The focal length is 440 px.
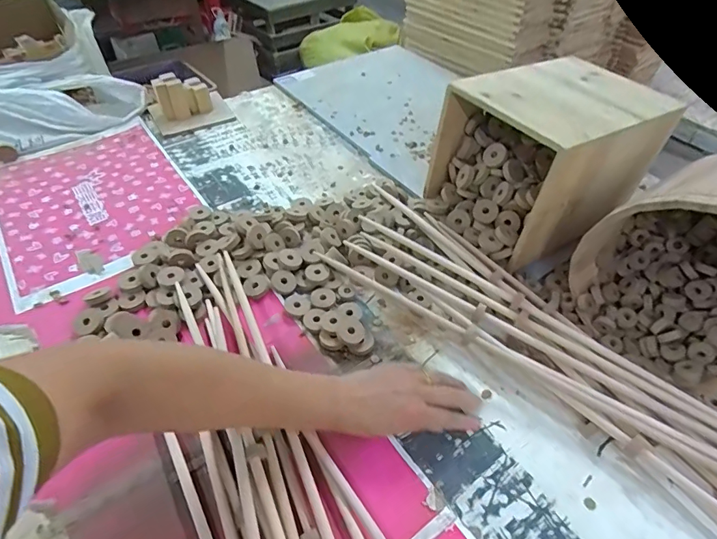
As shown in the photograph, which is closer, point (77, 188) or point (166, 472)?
point (166, 472)

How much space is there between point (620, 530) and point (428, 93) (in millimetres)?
881

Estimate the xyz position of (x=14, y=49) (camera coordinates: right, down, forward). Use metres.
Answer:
(-0.725, -0.463, 0.916)

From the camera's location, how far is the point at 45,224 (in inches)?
27.49

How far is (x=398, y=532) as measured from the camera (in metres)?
0.418

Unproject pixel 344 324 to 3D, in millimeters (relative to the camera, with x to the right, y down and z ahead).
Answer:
(-18, 72, 564)

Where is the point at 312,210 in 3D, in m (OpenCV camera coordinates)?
(-0.075, -0.096, 0.714)

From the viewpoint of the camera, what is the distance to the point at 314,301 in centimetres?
60.0

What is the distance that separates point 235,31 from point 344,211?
1889 mm

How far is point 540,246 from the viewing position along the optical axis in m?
0.621

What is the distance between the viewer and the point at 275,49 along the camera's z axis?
2.193 metres

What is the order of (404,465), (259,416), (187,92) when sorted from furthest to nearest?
(187,92) > (404,465) > (259,416)

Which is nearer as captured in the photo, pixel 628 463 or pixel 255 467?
pixel 255 467

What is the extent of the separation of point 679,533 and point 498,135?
0.514m

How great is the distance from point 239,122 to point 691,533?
94.5 centimetres

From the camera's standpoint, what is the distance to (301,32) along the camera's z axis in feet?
7.130

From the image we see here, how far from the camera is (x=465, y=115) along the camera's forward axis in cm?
63.3

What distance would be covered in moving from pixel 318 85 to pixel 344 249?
53.0cm

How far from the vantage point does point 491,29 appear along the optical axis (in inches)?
40.60

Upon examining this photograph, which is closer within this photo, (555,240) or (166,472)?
(166,472)

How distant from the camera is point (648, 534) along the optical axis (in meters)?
0.422

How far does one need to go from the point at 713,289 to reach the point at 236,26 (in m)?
2.248

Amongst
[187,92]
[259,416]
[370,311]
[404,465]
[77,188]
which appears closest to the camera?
[259,416]
